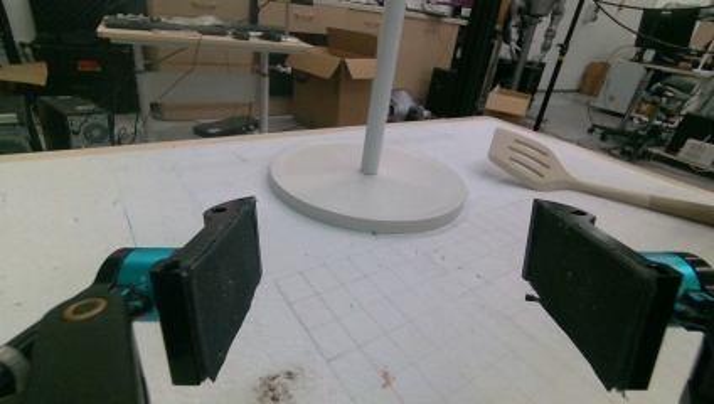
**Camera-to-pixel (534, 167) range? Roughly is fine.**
About 44 centimetres.

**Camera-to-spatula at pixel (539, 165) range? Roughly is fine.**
About 44 centimetres.

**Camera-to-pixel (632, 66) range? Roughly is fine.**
About 337 centimetres.

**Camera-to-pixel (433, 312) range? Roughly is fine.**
About 24 centimetres.

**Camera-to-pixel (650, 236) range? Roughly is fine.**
About 37 centimetres.

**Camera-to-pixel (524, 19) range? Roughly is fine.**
About 310 centimetres.

